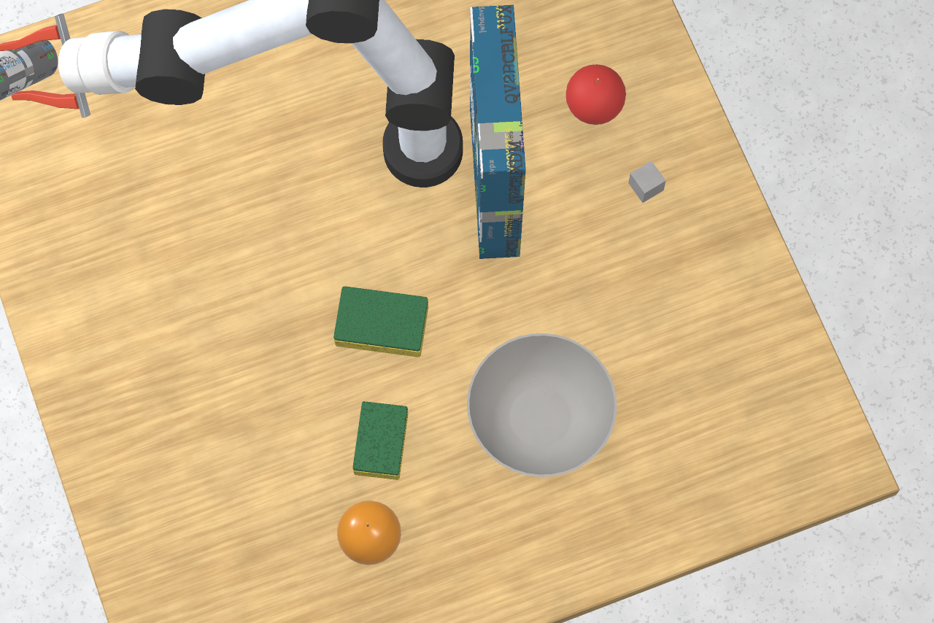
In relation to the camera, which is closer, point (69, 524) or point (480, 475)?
point (480, 475)

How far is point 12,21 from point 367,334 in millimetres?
1273

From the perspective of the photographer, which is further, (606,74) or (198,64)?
(606,74)

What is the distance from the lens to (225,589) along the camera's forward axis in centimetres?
253.9

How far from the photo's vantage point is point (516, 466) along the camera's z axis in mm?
2553

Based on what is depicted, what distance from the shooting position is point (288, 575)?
8.347 ft

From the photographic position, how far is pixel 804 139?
3.518 metres

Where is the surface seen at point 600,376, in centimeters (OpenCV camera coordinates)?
(16.0, 7.8, 258.1)

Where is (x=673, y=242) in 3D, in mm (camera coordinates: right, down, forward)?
(257, -86, 2684)

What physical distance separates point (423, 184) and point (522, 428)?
0.338 m

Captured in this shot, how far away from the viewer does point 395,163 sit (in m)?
2.681

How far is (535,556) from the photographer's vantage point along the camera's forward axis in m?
2.552

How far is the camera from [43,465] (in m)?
3.336

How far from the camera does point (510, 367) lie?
2606mm

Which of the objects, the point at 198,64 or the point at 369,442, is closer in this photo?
the point at 198,64

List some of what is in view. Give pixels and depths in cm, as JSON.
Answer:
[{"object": "box", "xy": [496, 130], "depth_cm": 243.2}]

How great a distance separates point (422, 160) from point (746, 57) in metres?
1.056

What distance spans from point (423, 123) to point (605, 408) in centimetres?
40.3
